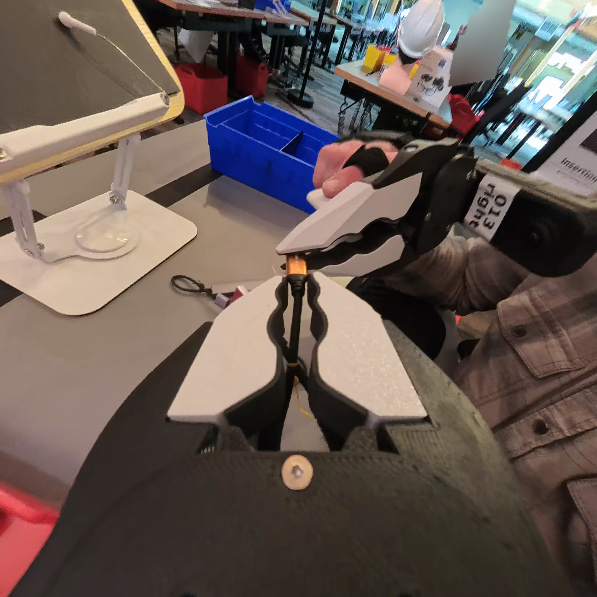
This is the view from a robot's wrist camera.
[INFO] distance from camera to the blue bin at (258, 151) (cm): 49
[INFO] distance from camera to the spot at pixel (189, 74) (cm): 212
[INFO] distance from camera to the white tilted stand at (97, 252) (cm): 34
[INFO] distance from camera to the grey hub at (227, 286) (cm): 38
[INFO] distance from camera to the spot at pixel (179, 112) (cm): 34
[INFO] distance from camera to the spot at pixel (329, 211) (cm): 14
